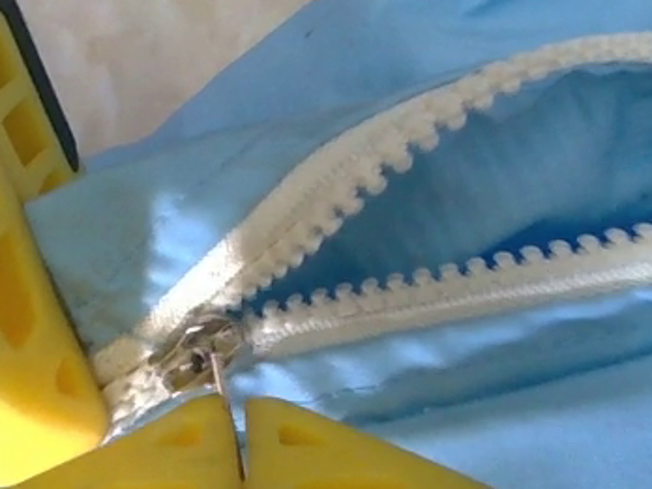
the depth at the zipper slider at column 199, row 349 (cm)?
roughly 10.4 centimeters
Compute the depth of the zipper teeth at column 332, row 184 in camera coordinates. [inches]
roughly 4.0 inches
